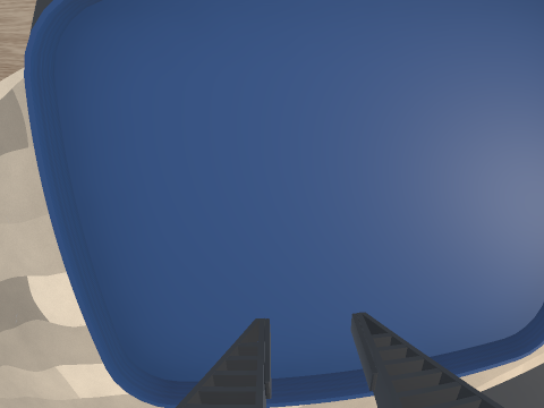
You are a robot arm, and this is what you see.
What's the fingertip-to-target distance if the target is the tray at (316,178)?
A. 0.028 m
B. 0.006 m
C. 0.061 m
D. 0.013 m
C

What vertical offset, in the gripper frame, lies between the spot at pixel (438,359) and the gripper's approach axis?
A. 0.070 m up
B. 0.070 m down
B

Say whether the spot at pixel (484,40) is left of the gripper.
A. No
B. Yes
A

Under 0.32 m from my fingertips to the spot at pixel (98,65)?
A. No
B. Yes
B

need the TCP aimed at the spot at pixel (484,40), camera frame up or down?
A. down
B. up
B

